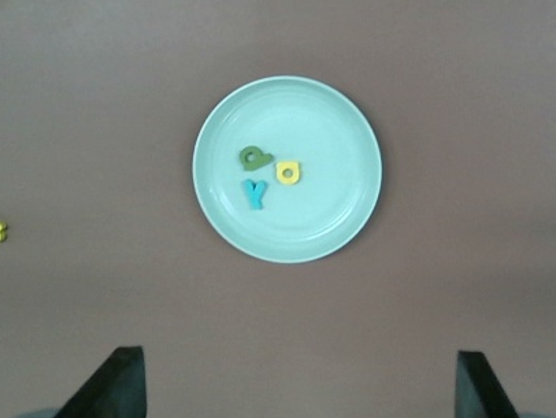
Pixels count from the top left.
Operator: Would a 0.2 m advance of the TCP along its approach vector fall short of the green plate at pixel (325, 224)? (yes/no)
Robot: yes
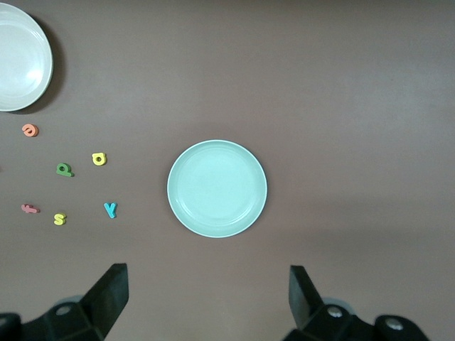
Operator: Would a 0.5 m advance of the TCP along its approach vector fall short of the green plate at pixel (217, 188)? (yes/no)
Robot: no
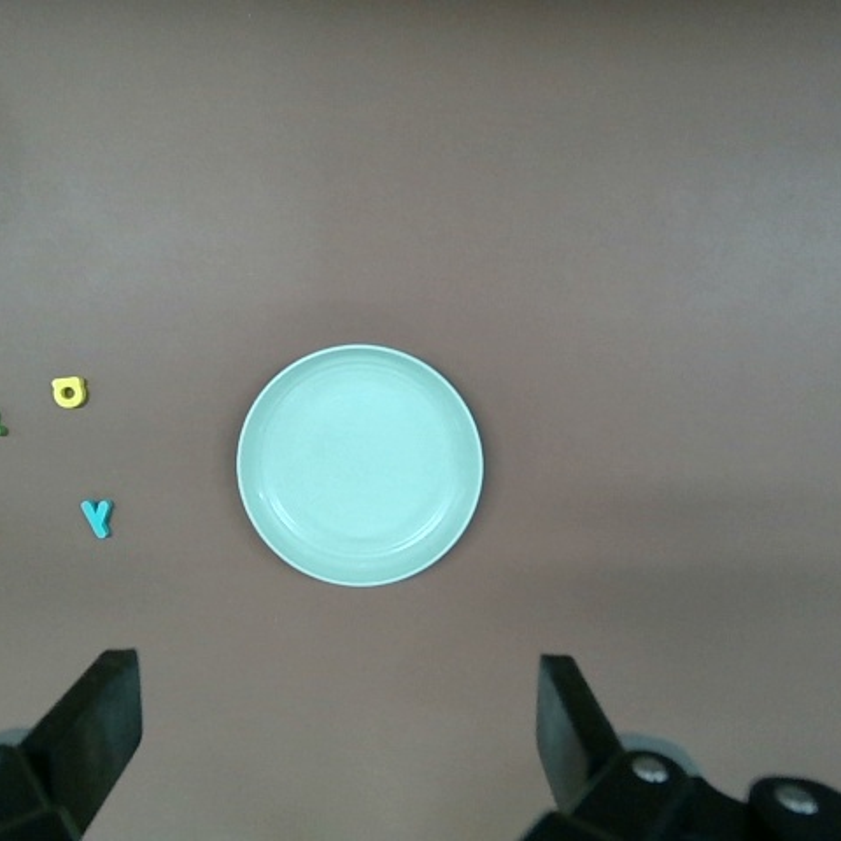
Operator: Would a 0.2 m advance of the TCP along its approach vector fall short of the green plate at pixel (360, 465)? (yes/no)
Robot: yes
